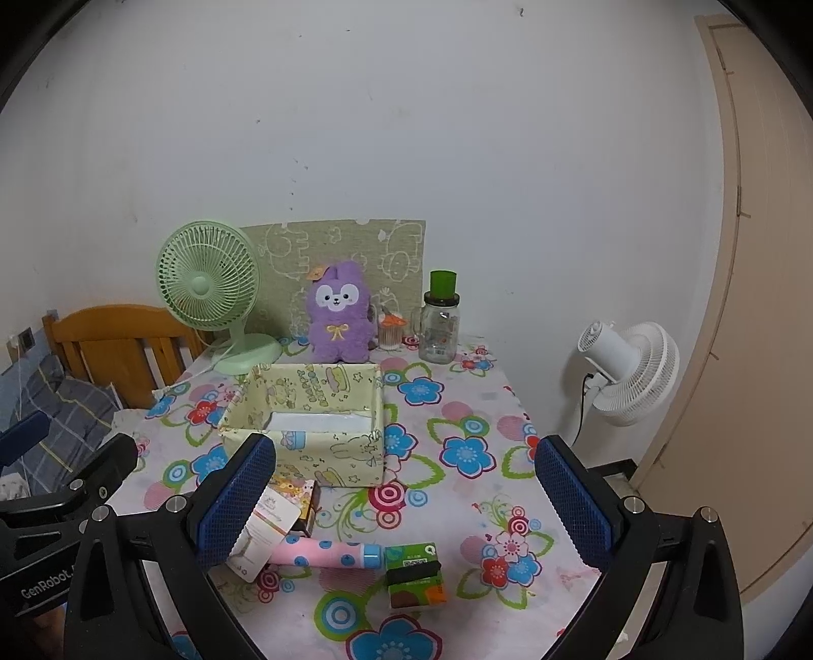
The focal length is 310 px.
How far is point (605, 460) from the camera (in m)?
1.130
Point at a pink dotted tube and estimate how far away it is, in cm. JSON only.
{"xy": [298, 551], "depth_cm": 26.3}
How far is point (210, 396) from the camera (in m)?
0.526
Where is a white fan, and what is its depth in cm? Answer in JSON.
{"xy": [636, 363], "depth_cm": 62.0}
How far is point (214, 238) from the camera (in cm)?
44.6
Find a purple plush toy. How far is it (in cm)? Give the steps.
Pixel: (340, 333)
Edges: (309, 314), (367, 310)
Size in pixels = √((367 − 309)² + (314 − 310)²) = 58 px
True size ≈ 12.5 cm
Depth = focal length × true size / size in pixels = 310 × 12.5 / 58 = 66.8 cm
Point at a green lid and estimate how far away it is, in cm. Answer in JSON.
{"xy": [441, 280], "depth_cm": 59.8}
